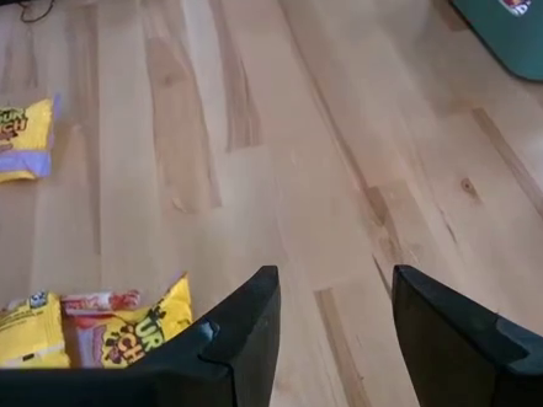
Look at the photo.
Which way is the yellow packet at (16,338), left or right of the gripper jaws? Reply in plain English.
The lateral correction needed for the yellow packet at (16,338) is to the left.
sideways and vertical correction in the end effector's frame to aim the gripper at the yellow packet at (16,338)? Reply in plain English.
In the gripper frame, pointing the fingers straight at the yellow packet at (16,338) calls for a shift of 0.174 m left and 0.085 m down.
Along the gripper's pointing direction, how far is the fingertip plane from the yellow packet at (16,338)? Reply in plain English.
The gripper's remaining advance to be level with the yellow packet at (16,338) is 0.089 m.
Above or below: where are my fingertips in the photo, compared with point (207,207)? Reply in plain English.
The fingertips appear below point (207,207) in the photo.
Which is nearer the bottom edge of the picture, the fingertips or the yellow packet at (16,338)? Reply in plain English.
The yellow packet at (16,338) is nearer the bottom of the picture than the fingertips.
